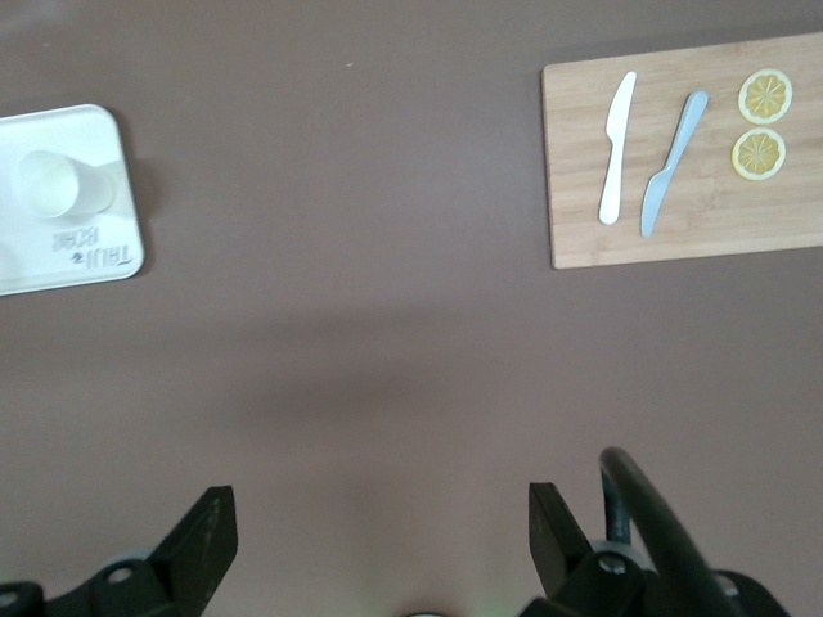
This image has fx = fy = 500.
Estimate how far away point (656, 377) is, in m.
0.631
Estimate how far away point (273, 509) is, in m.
0.692
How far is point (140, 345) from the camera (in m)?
0.669
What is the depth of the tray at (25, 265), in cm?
63.2
